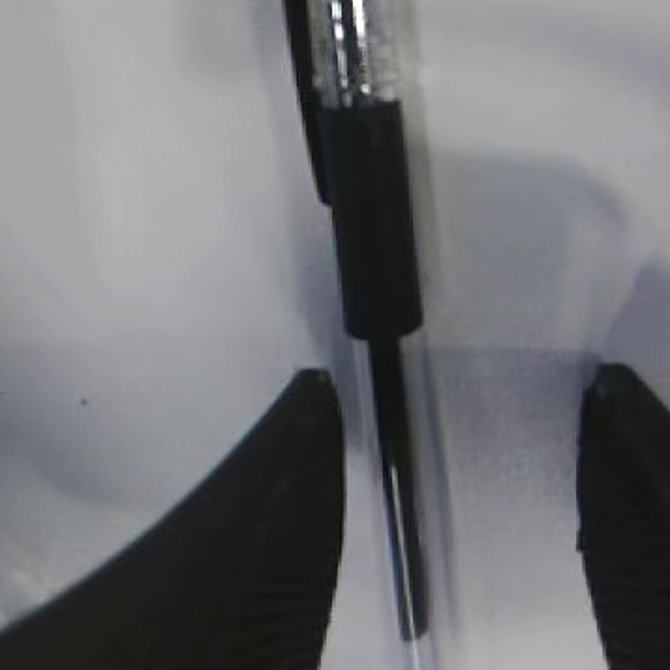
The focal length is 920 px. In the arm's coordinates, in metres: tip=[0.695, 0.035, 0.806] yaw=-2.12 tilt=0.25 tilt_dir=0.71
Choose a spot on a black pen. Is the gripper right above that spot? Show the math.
Black pen: at (336, 15)
Where the gripper would land: (462, 376)
Error right in the picture ≈ -0.015 m
Error up in the picture ≈ 0.048 m
Picture right, in the arm's axes = (cos(yaw), sin(yaw)) = (cos(-2.12), sin(-2.12)) = (-0.522, -0.853)
Picture up, in the arm's axes = (-sin(yaw), cos(yaw)) = (0.853, -0.522)
Move = error right × picture right + error up × picture up = -0.015 × (-0.522, -0.853) + 0.048 × (0.853, -0.522) = (0.049, -0.012) m
Target = tip + move = (0.695, 0.035) + (0.049, -0.012) = (0.744, 0.023) m
Distance to move = √(0.049² + (-0.012)²) = 0.050 m
Lined up (within 0.02 m)? 0.050 ≥ 0.02, so no
